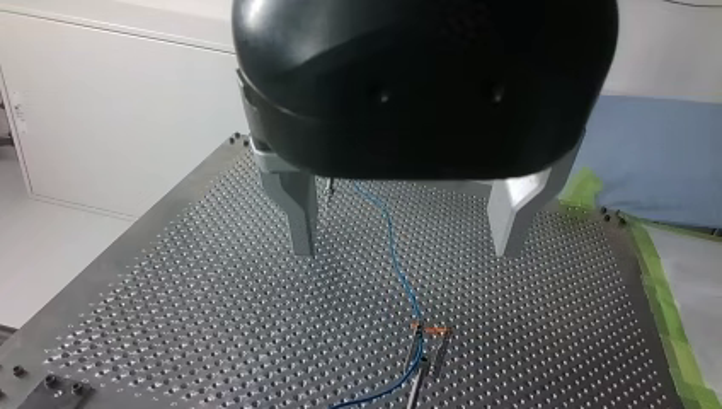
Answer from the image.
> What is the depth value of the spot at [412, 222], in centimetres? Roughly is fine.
91 centimetres
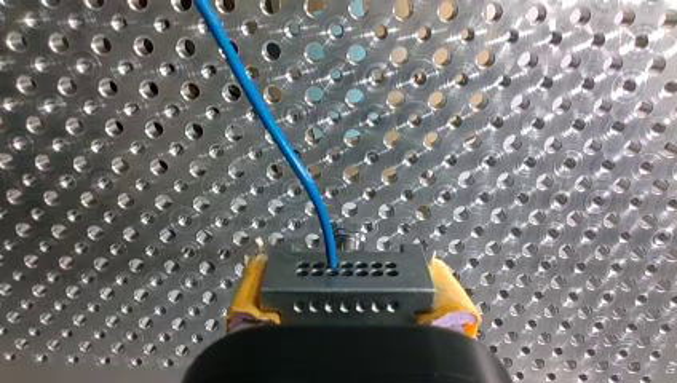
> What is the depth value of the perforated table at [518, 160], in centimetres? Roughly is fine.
25 centimetres
